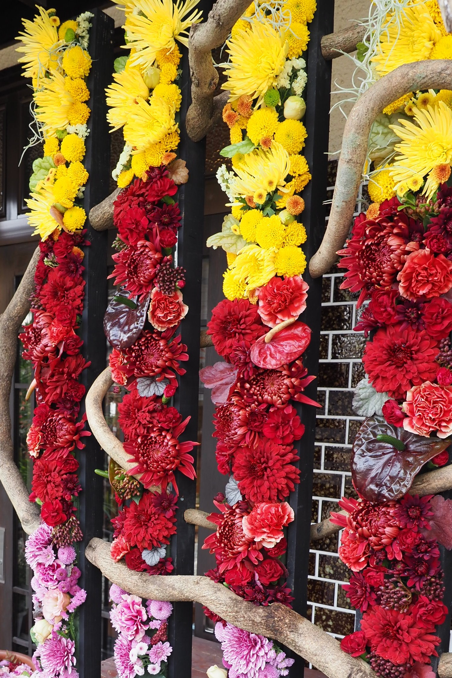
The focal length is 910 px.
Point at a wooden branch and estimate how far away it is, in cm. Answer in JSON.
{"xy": [341, 41], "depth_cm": 121.4}
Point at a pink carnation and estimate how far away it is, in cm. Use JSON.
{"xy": [268, 522], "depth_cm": 118.9}
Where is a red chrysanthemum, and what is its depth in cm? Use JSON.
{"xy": [398, 636], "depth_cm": 109.2}
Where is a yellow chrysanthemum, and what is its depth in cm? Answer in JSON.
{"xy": [255, 61], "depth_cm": 121.7}
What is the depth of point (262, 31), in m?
1.210
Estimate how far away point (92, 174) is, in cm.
151.4
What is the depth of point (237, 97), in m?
1.259
